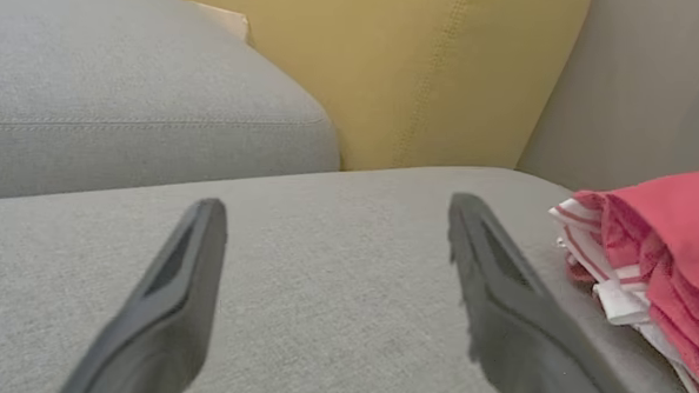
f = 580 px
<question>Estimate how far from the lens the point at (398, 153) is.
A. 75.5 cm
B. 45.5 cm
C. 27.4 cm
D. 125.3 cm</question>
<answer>A. 75.5 cm</answer>
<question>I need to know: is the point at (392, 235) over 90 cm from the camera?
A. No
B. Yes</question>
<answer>A. No</answer>
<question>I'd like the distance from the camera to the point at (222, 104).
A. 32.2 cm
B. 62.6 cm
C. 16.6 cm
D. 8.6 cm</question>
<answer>B. 62.6 cm</answer>
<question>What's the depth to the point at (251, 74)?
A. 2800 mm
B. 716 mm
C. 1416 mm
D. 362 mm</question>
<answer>B. 716 mm</answer>
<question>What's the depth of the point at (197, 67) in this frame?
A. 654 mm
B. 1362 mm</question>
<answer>A. 654 mm</answer>
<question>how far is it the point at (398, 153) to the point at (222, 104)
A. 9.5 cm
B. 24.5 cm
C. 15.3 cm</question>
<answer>B. 24.5 cm</answer>
